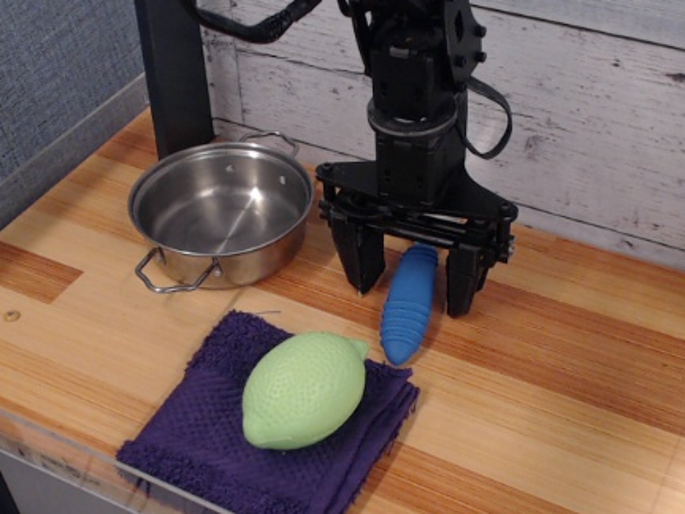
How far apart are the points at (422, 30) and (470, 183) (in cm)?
8.2
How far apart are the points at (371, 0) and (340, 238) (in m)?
0.148
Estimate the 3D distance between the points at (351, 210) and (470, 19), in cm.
11.4
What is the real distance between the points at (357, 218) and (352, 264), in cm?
2.9
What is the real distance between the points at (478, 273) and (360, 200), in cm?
7.2
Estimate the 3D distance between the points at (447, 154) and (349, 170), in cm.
5.3
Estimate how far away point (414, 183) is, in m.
0.448
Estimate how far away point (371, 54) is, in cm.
41.0
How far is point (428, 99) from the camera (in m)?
0.413
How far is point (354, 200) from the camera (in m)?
0.482
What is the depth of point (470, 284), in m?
0.472
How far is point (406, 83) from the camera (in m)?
0.412
